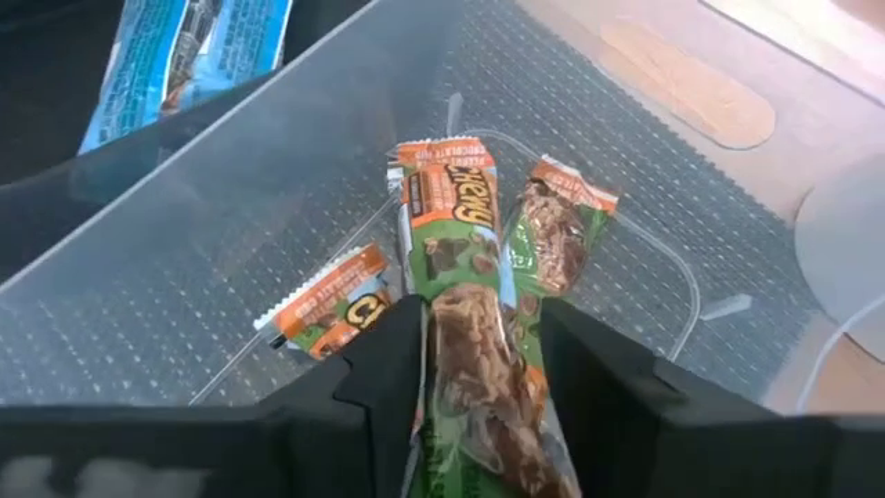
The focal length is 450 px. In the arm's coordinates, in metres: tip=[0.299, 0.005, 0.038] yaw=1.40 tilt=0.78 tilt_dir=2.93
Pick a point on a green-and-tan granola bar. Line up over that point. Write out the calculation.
Green-and-tan granola bar: at (463, 263)
Spot straight below the gripper: (486, 324)
Offset right in the image ≈ -0.006 m
Offset up in the image ≈ 0.014 m
Image right, in the arm's axes = (cos(yaw), sin(yaw)) = (cos(1.40), sin(1.40)) = (0.170, 0.985)
Image up, in the arm's axes = (-sin(yaw), cos(yaw)) = (-0.985, 0.170)
Move = offset right * image right + offset up * image up = -0.006 * (0.170, 0.985) + 0.014 * (-0.985, 0.170) = (-0.015, -0.004) m
Goal = tip + move = (0.299, 0.005) + (-0.015, -0.004) = (0.284, 0.001) m
Length of the move = sqrt((-0.015)^2 + (-0.004)^2) = 0.016 m
Lined up before moving (within 0.02 m)? 0.016 < 0.02, so yes
